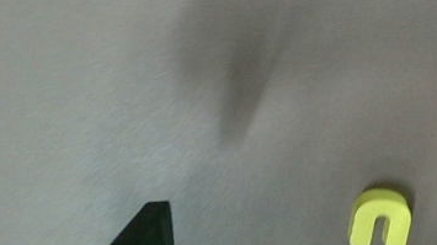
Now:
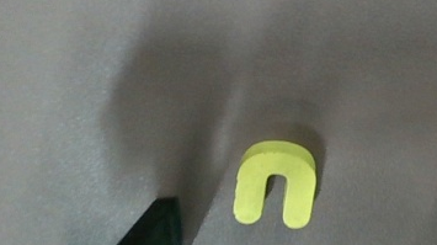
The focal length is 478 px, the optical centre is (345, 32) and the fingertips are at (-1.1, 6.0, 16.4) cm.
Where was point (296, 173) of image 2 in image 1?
[396, 214]
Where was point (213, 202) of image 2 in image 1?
[331, 235]
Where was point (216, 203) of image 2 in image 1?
[333, 236]
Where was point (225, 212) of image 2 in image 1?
[340, 243]
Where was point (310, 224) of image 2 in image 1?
out of view
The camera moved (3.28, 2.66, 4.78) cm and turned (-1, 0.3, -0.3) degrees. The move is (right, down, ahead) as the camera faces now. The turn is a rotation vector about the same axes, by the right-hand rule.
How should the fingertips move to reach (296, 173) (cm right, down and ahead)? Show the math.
In image 1: (396, 214)
Lens distortion: small
Corrected for the turn = (396, 214) rotated by (1, -0.3, 0.3) degrees = (392, 205)
Disparity in x = 392 − 296 = 96 px
Pixels from centre = 392 − 345 = 47 px
Depth = (focal length × move right − pixels from centre × move ahead) / disparity = (478 × 3.28 − 47 × 4.78) / 96 = (1567.84 − 224.66) / 96 = 1343.18 / 96 = 14.0 cm
Right of the camera = (x − centre x) × depth / focal length = (296 − 345) × 14.0 / 478 = -1.4 cm
Down from the camera = (y − centre y) × depth / focal length = (173 − 32) × 14.0 / 478 = 4.1 cm
Offset = (right, down, depth) − fingertips = (-1.4, 4.1, 14.0) − (-1.1, 6.0, 16.4) = (-0.3, -1.9, -2.4) cm
Between the fingers? no
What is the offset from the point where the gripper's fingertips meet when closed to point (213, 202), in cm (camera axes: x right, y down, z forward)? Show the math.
In image 1: (331, 235)
Lens distortion: small
Corrected for the turn = (331, 235) rotated by (1, -0.3, 0.3) degrees = (328, 225)
Disparity in x = 328 − 213 = 115 px
Pixels from centre = 328 − 345 = -17 px
Depth = (focal length × move right − pixels from centre × move ahead) / disparity = (478 × 3.28 − (-17) × 4.78) / 115 = (1567.84 − (-81.26)) / 115 = 1649.1 / 115 = 14.3 cm
Right of the camera = (x − centre x) × depth / focal length = (213 − 345) × 14.3 / 478 = -3.9 cm
Down from the camera = (y − centre y) × depth / focal length = (202 − 32) × 14.3 / 478 = 5.1 cm
Offset = (right, down, depth) − fingertips = (-3.9, 5.1, 14.3) − (-1.1, 6.0, 16.4) = (-2.8, -0.9, -2.1) cm
Between the fingers? maybe
